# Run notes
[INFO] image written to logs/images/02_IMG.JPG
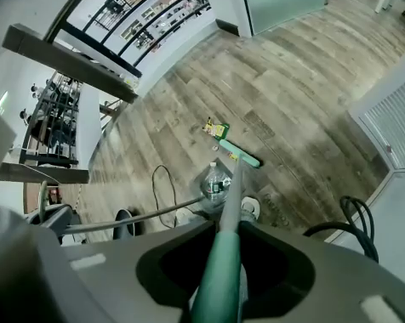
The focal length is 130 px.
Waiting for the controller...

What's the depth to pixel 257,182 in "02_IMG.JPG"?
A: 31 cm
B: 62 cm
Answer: B
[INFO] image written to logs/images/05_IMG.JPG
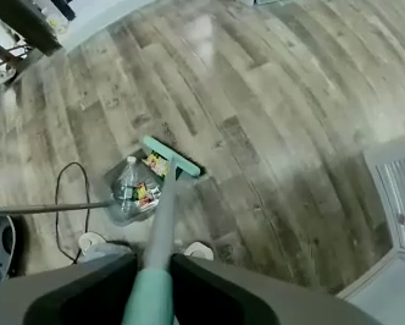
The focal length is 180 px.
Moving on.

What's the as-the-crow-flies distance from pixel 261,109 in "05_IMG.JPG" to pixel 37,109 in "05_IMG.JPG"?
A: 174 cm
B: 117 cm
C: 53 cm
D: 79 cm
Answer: B
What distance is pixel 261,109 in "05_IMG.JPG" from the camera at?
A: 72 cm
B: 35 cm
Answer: A
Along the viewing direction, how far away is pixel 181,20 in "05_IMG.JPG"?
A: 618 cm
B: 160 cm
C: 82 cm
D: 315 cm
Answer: C
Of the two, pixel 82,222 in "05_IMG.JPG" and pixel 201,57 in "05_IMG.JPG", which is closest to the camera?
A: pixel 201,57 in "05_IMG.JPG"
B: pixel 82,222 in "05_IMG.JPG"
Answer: B
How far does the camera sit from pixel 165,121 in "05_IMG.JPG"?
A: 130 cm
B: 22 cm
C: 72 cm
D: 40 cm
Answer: C
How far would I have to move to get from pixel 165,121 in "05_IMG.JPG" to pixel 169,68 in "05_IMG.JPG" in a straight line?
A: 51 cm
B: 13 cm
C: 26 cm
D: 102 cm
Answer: C
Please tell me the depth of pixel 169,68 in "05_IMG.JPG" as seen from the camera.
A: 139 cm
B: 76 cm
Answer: B
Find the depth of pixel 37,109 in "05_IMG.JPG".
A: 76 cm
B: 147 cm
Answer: A
